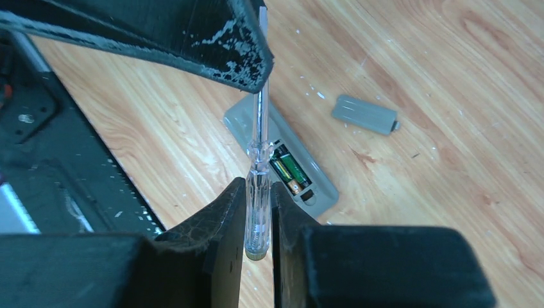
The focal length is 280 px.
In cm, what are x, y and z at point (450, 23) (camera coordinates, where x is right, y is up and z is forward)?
(17.1, 12.1, 25.6)

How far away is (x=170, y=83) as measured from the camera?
29.7 centimetres

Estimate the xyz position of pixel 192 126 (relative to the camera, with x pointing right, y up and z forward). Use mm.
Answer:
(-81, 27, 290)

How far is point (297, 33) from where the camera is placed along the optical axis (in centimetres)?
27.8

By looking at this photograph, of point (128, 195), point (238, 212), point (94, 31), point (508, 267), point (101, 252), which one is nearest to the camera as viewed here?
point (101, 252)

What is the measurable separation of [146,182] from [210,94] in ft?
0.38

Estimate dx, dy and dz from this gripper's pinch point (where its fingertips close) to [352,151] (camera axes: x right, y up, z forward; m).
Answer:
(0.086, 0.019, 0.115)

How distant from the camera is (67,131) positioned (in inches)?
12.30

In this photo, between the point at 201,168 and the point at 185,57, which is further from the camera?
the point at 201,168

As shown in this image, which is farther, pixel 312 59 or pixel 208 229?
pixel 312 59

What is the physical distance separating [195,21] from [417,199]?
0.25 metres

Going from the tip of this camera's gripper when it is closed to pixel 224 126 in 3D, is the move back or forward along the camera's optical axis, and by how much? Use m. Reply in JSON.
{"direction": "forward", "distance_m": 0.136}

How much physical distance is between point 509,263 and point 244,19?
30.4 centimetres

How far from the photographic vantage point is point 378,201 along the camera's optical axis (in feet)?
0.85

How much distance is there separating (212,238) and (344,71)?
24.0 cm

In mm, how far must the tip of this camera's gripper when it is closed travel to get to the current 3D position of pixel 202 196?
152

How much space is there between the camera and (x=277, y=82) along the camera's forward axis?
279mm

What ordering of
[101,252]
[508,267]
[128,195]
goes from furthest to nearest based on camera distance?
1. [128,195]
2. [508,267]
3. [101,252]

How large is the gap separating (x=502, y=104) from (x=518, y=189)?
0.253 ft

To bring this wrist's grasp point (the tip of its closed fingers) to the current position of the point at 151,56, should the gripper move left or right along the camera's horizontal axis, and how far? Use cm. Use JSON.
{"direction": "left", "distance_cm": 2.6}

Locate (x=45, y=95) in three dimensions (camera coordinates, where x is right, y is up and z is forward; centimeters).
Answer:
(-25.5, 6.5, 31.1)

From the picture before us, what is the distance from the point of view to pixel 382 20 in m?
0.27

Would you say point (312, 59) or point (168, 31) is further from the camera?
point (312, 59)

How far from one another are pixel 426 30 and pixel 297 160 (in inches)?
6.87

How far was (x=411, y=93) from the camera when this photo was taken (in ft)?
0.85

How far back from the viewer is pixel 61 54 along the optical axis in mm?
320

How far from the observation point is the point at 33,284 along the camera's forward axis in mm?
30
